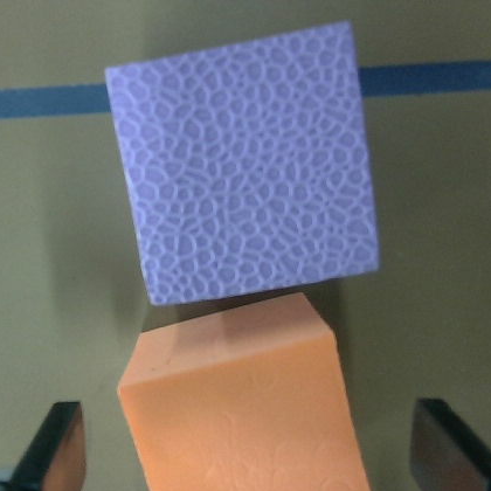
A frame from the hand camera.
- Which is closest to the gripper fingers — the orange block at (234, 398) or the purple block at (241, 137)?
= orange block
